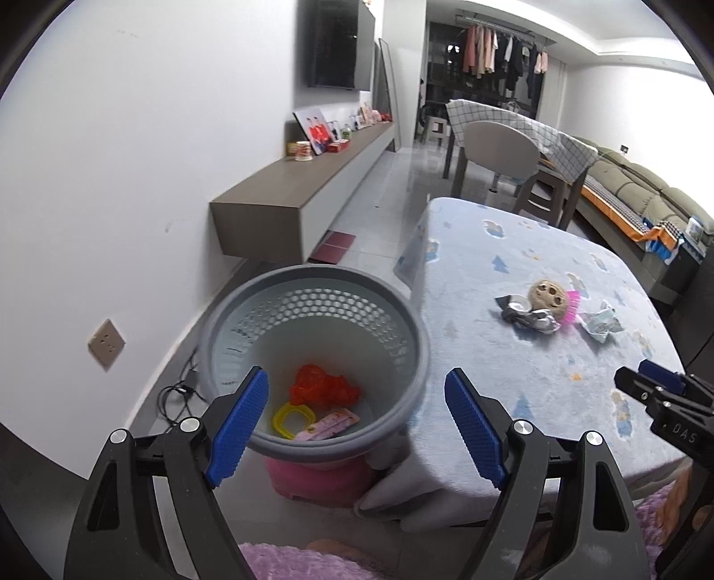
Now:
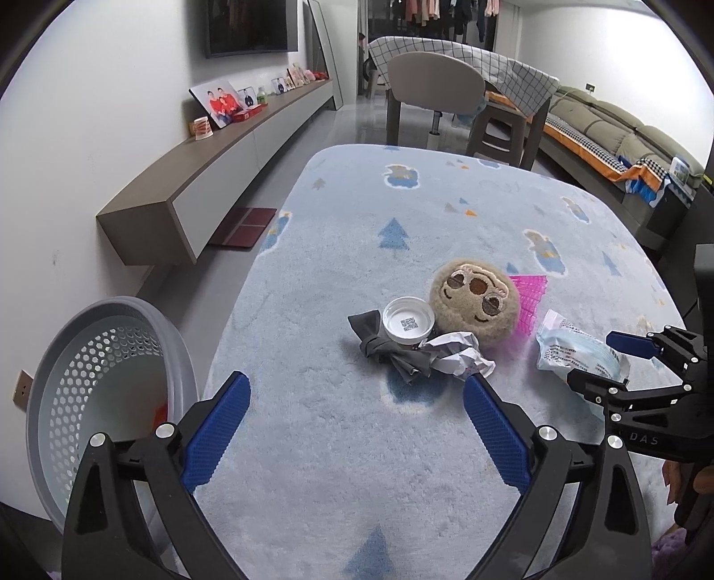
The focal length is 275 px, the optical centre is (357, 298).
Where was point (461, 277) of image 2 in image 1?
[544, 286]
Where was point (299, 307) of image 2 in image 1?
[464, 292]
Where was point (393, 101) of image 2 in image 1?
[462, 158]
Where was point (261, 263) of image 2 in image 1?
[434, 266]
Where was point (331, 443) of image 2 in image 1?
[496, 353]
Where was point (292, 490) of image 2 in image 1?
[484, 374]
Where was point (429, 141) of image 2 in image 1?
[488, 197]
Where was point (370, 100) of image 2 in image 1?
[424, 145]
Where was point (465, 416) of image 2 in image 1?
[548, 350]
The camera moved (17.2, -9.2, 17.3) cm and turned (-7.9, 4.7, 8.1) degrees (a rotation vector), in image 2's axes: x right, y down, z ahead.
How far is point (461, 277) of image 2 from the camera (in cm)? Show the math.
Same point in image 1: (544, 286)
Lens distortion: too large to triangulate
Estimated depth ≈ 19.6 cm
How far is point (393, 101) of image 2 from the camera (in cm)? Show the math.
Same point in image 1: (462, 158)
Lens distortion: too large to triangulate
Estimated depth ≈ 97.3 cm
